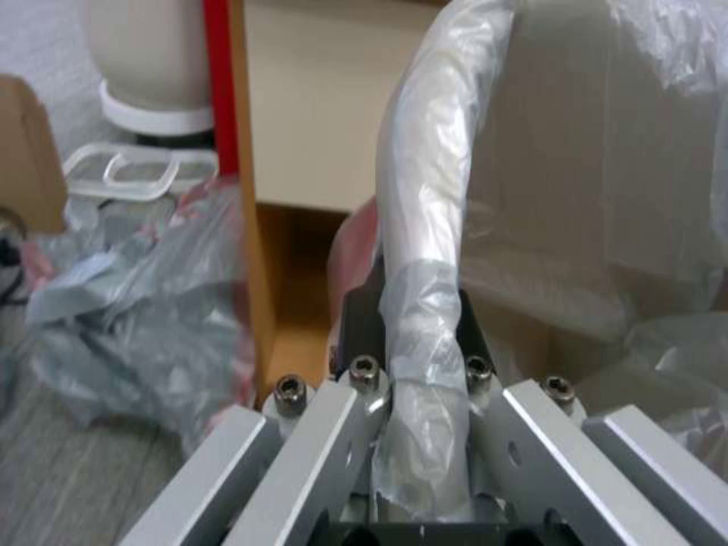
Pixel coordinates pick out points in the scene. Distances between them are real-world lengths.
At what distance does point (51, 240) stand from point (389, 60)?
64.4 centimetres

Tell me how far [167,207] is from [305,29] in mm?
633

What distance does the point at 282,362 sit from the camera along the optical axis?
0.499 meters

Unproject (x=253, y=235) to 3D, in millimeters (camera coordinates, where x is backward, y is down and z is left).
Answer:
(-378, -28, 113)

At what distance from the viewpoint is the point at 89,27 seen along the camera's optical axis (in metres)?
0.792

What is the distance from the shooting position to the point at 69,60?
126.8cm

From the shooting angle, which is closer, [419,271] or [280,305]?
[419,271]

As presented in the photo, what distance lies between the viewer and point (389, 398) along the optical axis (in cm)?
9.6

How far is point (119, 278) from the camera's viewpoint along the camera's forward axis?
40.3cm

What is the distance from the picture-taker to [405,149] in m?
0.113

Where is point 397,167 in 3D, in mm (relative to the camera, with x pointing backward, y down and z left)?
(-113, -24, -10)

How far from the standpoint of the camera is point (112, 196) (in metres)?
0.788

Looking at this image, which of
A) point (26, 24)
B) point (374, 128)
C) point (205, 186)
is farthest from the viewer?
point (26, 24)

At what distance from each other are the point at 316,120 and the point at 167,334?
240 millimetres

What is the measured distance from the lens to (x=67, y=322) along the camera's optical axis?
16.64 inches

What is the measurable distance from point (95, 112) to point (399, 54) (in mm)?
1119

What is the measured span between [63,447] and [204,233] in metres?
0.271

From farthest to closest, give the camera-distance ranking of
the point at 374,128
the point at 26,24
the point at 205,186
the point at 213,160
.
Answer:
the point at 26,24 → the point at 213,160 → the point at 205,186 → the point at 374,128

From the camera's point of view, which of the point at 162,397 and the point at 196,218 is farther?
the point at 196,218

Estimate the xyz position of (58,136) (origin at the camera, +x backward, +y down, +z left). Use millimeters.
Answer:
(-946, -263, 791)

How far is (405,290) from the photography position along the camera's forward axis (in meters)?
0.105

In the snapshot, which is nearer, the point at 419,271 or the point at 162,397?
the point at 419,271

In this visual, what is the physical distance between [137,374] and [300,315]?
219 mm
